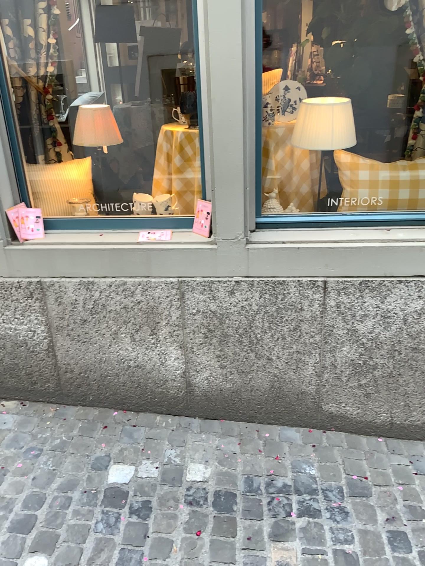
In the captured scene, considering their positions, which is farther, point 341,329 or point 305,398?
point 305,398

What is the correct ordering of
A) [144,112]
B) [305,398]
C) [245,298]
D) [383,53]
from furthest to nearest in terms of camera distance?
1. [144,112]
2. [383,53]
3. [305,398]
4. [245,298]

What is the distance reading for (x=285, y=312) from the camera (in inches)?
80.7

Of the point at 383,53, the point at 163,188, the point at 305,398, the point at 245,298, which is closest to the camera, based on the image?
the point at 245,298

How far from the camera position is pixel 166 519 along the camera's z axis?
5.79 ft

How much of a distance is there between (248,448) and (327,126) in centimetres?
144

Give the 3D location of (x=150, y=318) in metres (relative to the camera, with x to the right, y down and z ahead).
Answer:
(-0.28, 0.19, 2.12)

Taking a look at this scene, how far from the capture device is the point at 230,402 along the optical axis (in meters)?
2.25

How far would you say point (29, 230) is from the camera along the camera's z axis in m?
2.10

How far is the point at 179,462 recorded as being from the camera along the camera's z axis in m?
2.03

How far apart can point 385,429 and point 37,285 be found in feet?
5.73

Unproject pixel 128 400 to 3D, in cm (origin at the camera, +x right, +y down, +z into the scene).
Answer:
(-41, 60, 230)

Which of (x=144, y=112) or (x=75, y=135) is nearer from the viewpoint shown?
(x=75, y=135)

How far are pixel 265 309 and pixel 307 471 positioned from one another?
2.33 ft

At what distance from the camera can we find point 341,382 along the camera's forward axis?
215 centimetres

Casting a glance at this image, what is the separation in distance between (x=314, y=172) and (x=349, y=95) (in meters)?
0.87

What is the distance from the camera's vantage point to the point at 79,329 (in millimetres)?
2186

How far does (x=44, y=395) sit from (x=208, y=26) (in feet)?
5.96

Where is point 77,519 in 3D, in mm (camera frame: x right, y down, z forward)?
(-498, 903, 1748)

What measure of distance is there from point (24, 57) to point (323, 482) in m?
2.22

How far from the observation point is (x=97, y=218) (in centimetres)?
223

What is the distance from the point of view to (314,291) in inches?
79.1

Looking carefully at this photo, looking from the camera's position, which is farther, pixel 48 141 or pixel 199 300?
pixel 48 141
